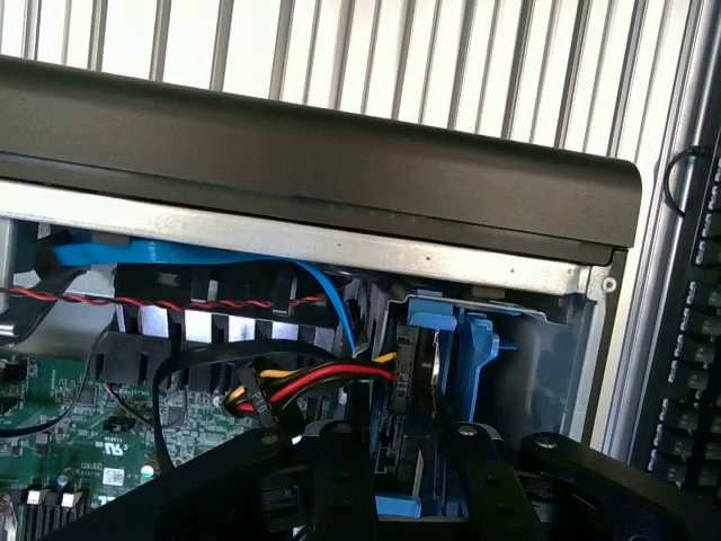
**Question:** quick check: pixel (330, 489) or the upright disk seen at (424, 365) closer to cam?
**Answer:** pixel (330, 489)

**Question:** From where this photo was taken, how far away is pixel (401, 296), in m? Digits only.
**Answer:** 0.158

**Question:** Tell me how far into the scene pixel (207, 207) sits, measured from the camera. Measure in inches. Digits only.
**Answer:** 5.4

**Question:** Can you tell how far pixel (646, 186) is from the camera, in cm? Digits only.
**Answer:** 32.5

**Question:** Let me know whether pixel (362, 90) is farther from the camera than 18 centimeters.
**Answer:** Yes.

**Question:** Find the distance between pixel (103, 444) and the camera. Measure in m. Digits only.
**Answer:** 0.294

